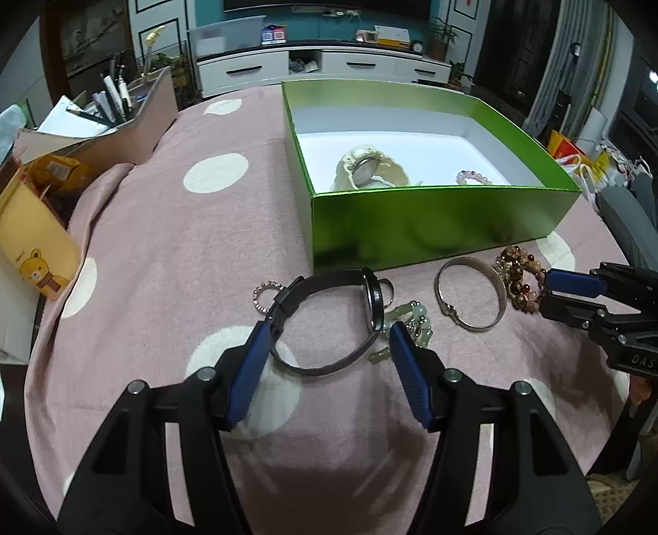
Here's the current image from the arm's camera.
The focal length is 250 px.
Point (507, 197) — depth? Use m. 0.133 metres
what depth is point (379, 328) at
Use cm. 12.7 centimetres
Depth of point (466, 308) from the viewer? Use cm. 15.9 centimetres
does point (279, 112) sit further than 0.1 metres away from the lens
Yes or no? yes
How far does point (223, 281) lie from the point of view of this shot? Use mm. 163 millimetres
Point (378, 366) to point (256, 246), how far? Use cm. 11.8 centimetres
